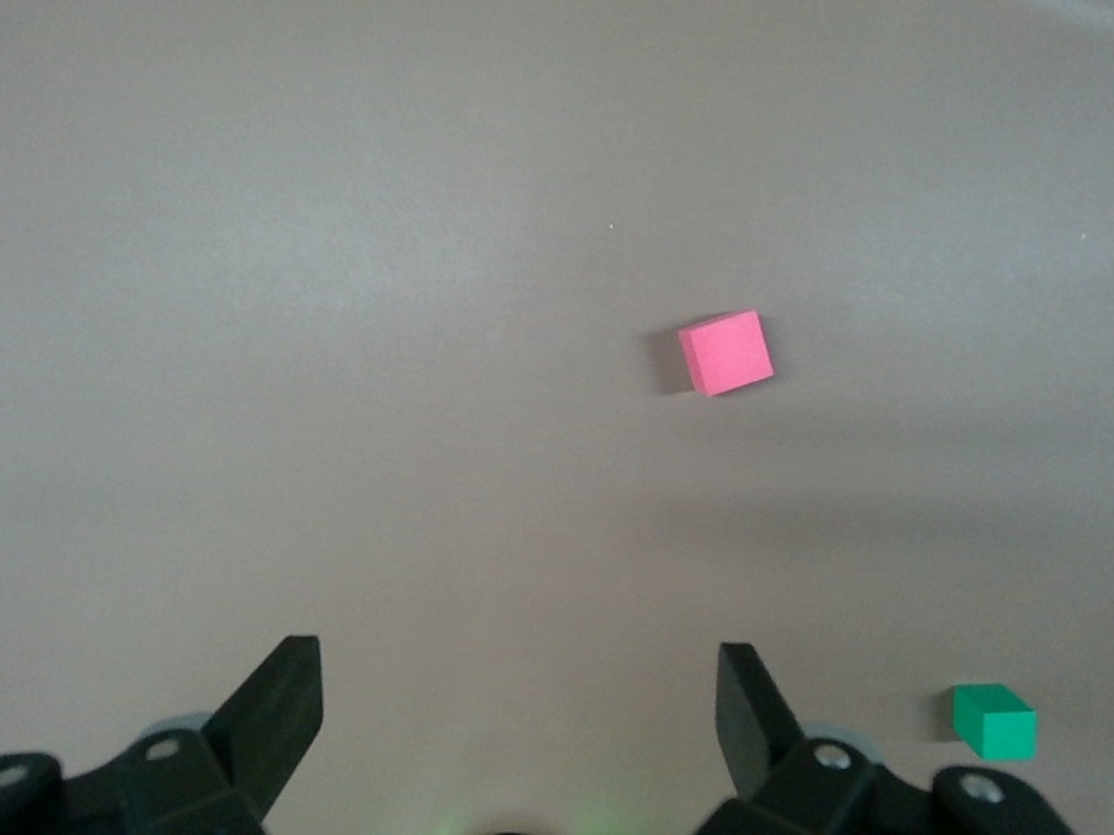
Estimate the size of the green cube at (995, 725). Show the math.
True size ~ 7.0 cm
Endpoints: (995, 684), (995, 759)
Size in the image = 759 - 684 = 75 px
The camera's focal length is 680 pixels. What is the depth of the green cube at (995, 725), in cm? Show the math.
Depth = focal length * true size / size in the image = 680 * 7.0 / 75 = 63.5 cm
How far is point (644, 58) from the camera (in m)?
0.59
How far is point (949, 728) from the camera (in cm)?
68.7
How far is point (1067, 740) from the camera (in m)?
0.69
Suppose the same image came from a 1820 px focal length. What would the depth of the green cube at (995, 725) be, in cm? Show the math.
Depth = focal length * true size / size in the image = 1820 * 7.0 / 75 = 169.9 cm
